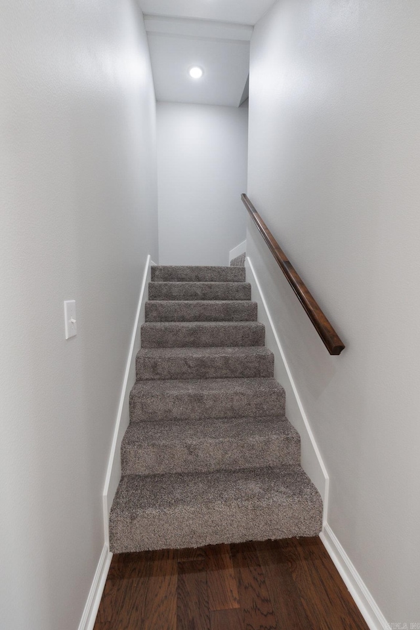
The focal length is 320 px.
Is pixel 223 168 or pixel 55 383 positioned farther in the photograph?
pixel 223 168

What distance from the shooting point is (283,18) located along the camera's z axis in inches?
75.1

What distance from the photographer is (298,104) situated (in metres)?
1.68

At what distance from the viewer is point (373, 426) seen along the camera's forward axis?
1.09 metres

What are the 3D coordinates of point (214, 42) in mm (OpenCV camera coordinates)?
(41, -2283, 2646)

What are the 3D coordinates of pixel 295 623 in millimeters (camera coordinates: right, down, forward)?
(292, 1050, 1077)

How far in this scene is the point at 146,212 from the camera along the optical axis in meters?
2.61

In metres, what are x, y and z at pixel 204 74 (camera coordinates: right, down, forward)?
(-0.06, -2.38, 3.12)

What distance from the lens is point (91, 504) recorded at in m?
1.13

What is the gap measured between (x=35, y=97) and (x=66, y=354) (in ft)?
2.07

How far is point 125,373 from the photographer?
5.65 feet

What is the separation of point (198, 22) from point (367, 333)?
265 centimetres

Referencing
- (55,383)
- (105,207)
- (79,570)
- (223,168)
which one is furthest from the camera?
(223,168)

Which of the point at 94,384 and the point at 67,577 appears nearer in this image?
the point at 67,577

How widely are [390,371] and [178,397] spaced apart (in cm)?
112

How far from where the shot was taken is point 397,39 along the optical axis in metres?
0.95

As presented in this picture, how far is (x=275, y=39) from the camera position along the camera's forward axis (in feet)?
6.68

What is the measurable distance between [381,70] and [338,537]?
5.68 ft

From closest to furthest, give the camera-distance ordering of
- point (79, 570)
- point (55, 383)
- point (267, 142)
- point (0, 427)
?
point (0, 427) → point (55, 383) → point (79, 570) → point (267, 142)

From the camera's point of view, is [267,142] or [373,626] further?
[267,142]

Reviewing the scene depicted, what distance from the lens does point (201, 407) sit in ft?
5.92

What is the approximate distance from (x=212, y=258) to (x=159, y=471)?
9.39 feet

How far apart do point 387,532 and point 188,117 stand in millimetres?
4158
